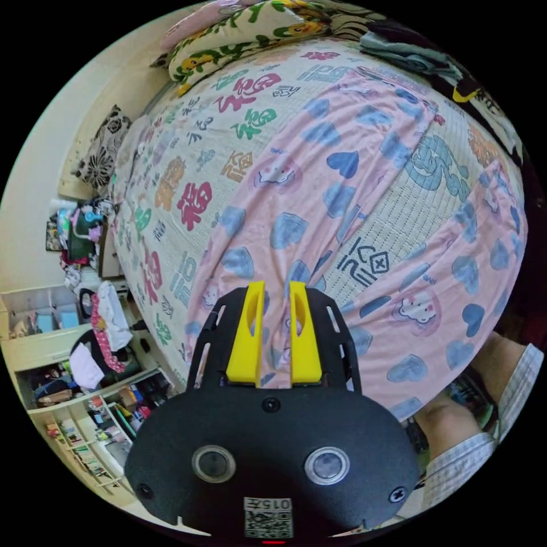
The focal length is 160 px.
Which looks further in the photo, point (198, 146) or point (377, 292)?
point (198, 146)

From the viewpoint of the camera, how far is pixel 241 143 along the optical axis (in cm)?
24.7

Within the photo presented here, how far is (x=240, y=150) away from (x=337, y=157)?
0.614ft

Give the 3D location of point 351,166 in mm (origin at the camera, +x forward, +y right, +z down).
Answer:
(180, 110, -162)

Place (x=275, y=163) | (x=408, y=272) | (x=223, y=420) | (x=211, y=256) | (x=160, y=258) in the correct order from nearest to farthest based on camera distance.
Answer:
(x=223, y=420) → (x=408, y=272) → (x=275, y=163) → (x=211, y=256) → (x=160, y=258)

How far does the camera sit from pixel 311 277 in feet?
0.739

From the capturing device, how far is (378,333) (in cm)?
19.1

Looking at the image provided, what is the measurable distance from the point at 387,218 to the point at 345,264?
0.089 m

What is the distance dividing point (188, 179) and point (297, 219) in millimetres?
301

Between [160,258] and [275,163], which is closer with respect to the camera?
[275,163]

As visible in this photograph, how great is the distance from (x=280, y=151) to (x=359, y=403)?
316 mm

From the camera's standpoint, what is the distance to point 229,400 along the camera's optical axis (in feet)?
0.151

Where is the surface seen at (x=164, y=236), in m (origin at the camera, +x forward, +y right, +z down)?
(0.364, -0.297, -0.116)

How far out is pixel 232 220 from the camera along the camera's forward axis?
0.268 metres

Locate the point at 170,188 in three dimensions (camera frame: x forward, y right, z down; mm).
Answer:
(346, -291, -254)

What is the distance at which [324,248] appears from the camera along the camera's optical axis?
213mm

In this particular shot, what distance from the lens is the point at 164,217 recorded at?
1.186 feet

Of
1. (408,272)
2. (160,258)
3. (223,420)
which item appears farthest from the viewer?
(160,258)

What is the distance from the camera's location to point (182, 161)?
12.69 inches

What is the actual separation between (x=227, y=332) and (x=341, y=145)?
28.4 centimetres

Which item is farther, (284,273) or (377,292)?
(284,273)

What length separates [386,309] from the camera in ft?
0.607

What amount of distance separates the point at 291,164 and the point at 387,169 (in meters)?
0.147
